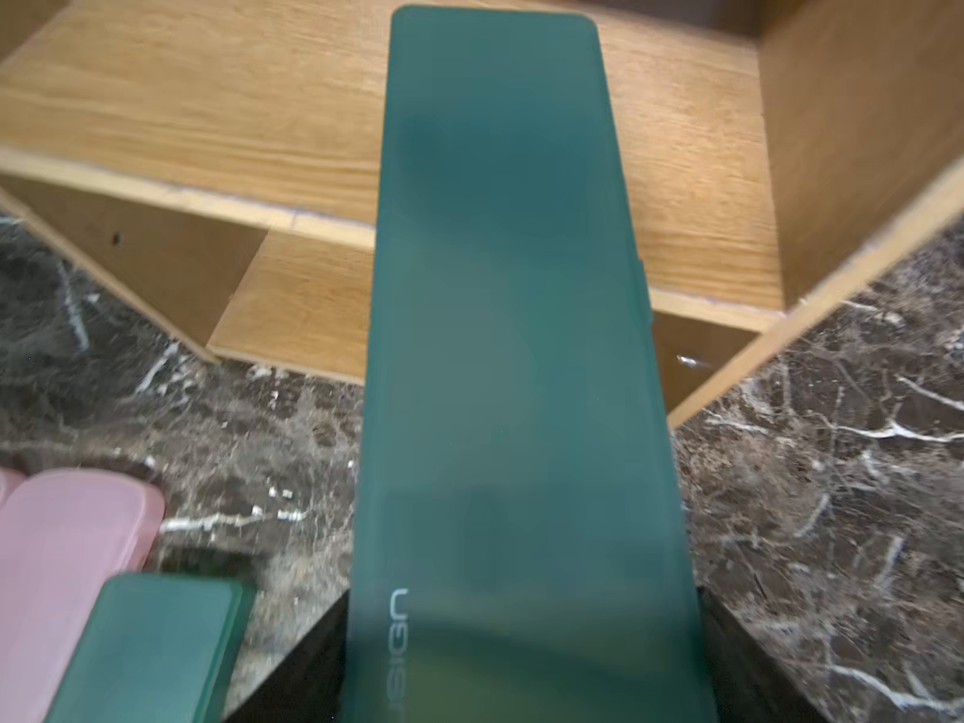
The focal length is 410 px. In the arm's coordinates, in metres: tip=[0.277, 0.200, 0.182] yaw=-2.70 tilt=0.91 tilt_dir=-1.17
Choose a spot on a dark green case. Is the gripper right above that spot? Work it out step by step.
Dark green case: at (514, 313)
Where the gripper would land: (512, 586)
Gap right in the image ≈ -0.003 m
Gap up in the image ≈ 0.059 m
Image right, in the arm's axes = (cos(yaw), sin(yaw)) = (cos(-2.70), sin(-2.70)) = (-0.904, -0.427)
Image up, in the arm's axes = (-sin(yaw), cos(yaw)) = (0.427, -0.904)
Move = gap right · image right + gap up · image up = -0.003 · (-0.904, -0.427) + 0.059 · (0.427, -0.904) = (0.028, -0.052) m
Goal = tip + move = (0.277, 0.200) + (0.028, -0.052) = (0.305, 0.148) m
Length of the move = √(0.028² + (-0.052)²) = 0.059 m
Lined up (within 0.02 m)? 0.059 ≥ 0.02, so no
